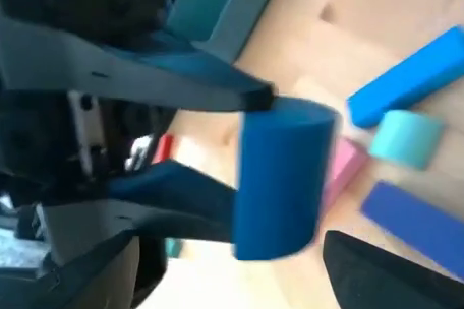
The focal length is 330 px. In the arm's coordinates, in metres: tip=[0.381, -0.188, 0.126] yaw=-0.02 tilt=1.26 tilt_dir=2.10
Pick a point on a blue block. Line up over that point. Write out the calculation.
Blue block: at (446, 59)
Spot straight below the gripper: (238, 243)
Gap right in the picture: about 0.056 m
Gap up in the picture: about 0.119 m
Picture right, in the arm's axes = (cos(yaw), sin(yaw)) = (cos(-0.02), sin(-0.02)) = (1.000, -0.020)
Picture up, in the arm's axes = (-sin(yaw), cos(yaw)) = (0.020, 1.000)
Move = gap right * picture right + gap up * picture up = 0.056 * (1.000, -0.020) + 0.119 * (0.020, 1.000) = (0.058, 0.118) m
Goal = tip + move = (0.381, -0.188) + (0.058, 0.118) = (0.439, -0.070) m
Length of the move = sqrt(0.058^2 + 0.118^2) = 0.131 m
Lined up already (within 0.02 m)? 0.131 >= 0.02, so no
